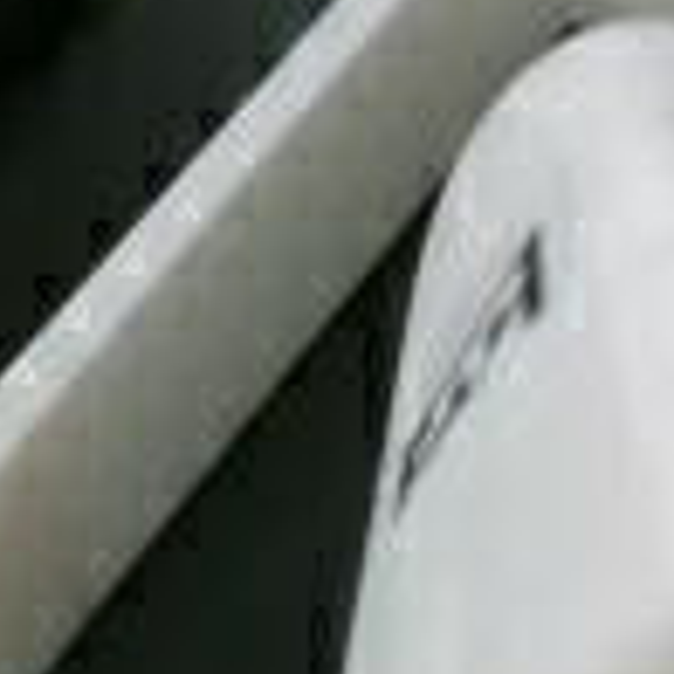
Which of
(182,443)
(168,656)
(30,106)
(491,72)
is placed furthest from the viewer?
(30,106)

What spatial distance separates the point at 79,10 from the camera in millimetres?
476

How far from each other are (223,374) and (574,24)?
111 mm

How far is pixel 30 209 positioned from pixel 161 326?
0.158m

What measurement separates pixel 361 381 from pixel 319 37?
53 mm

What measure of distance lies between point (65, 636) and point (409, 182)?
104 millimetres

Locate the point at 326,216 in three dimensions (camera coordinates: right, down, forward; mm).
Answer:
(-2, -16, 259)

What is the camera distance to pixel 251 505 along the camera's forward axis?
23.7 centimetres

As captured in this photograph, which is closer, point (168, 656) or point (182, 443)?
point (168, 656)

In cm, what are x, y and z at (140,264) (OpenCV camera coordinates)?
(-4.4, -0.9, 24.1)

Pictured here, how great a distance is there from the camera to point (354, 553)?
21.6 cm

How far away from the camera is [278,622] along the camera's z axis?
0.214 metres

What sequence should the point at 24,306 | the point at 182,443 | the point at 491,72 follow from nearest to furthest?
1. the point at 182,443
2. the point at 491,72
3. the point at 24,306

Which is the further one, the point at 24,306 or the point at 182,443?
the point at 24,306

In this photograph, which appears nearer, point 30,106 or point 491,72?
point 491,72

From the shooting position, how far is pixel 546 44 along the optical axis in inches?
11.42

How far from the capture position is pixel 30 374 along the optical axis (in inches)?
9.20

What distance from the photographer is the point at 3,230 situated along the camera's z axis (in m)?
0.376

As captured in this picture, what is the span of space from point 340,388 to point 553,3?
0.090 meters

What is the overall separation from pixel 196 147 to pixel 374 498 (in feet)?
0.484

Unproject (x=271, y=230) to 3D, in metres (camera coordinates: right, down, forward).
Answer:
(-0.015, -0.014, 0.251)

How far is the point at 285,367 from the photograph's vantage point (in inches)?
10.14

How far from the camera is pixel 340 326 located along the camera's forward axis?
26.0 cm
